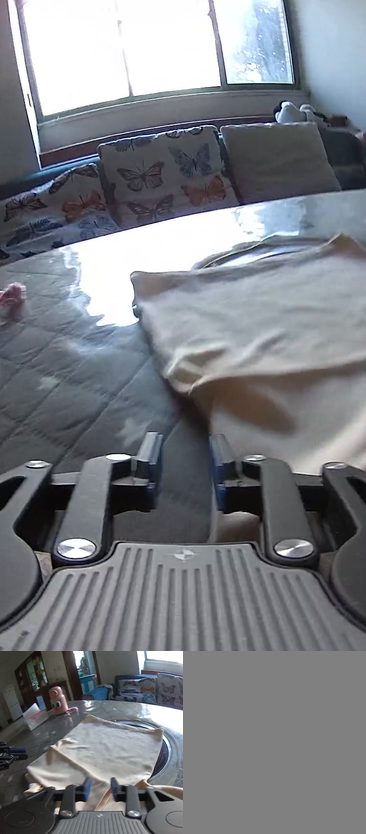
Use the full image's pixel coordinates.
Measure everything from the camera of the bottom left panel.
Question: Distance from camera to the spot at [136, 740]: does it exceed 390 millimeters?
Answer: no

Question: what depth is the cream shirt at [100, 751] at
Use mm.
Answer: 294

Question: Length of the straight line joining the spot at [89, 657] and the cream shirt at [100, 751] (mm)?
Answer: 4478

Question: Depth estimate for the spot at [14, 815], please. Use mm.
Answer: 44

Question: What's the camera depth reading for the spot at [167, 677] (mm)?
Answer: 1170

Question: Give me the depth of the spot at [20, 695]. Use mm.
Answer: 3850

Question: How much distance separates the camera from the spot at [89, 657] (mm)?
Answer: 3427

